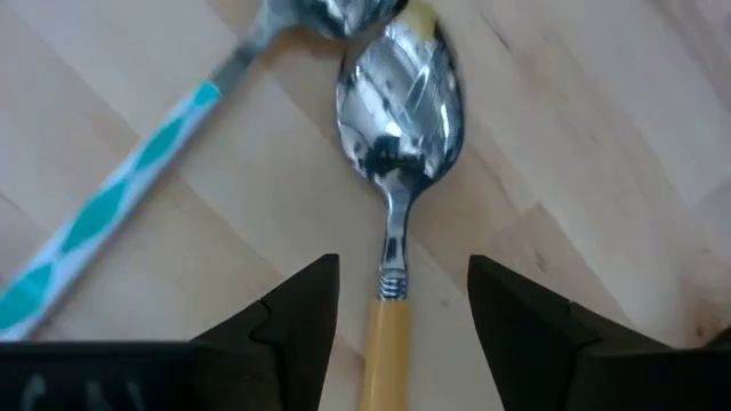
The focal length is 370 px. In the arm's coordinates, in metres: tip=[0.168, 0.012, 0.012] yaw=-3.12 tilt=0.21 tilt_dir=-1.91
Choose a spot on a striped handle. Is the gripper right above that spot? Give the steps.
Striped handle: pixel (43, 280)
Going straight down, the gripper lands at: (396, 253)
Gap right in the image ≈ -0.115 m
Gap up in the image ≈ -0.007 m
Image right, in the arm's axes = (cos(yaw), sin(yaw)) = (cos(-3.12), sin(-3.12)) = (-1.000, -0.022)
Image up, in the arm's axes = (-sin(yaw), cos(yaw)) = (0.022, -1.000)
Move = gap right × image right + gap up × image up = -0.115 × (-1.000, -0.022) + (-0.007) × (0.022, -1.000) = (0.115, 0.010) m
Target = tip + move = (0.168, 0.012) + (0.115, 0.010) = (0.283, 0.022) m
Distance to move = √(0.115² + 0.010²) = 0.115 m
Lined up (within 0.02 m)? 0.115 ≥ 0.02, so no
